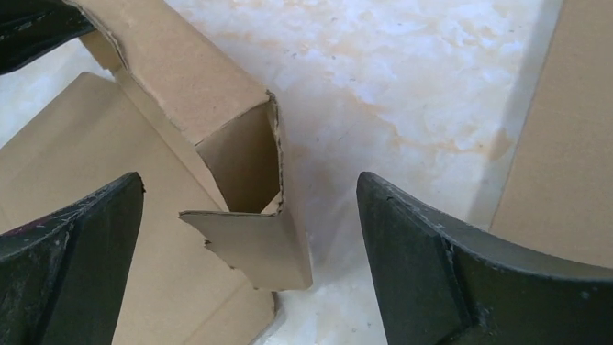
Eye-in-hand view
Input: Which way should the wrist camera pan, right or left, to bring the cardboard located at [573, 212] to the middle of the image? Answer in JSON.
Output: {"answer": "right"}
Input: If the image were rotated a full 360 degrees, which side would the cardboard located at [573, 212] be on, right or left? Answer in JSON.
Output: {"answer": "right"}
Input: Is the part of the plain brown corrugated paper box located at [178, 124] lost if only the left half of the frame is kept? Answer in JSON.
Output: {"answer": "no"}
